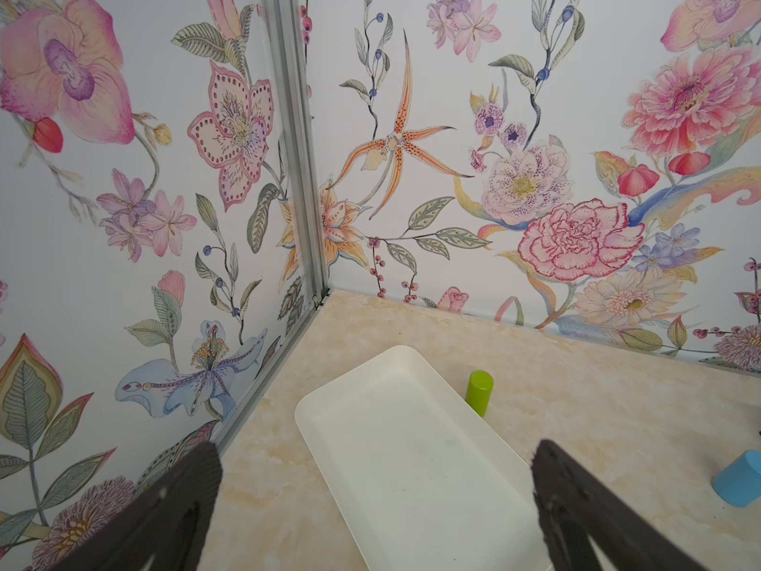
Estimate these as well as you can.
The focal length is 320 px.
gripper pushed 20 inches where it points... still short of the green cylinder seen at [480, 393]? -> no
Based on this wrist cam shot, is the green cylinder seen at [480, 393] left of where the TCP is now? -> no
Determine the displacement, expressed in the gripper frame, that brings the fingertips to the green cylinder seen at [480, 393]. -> right 5.1 inches; down 8.4 inches; forward 9.3 inches
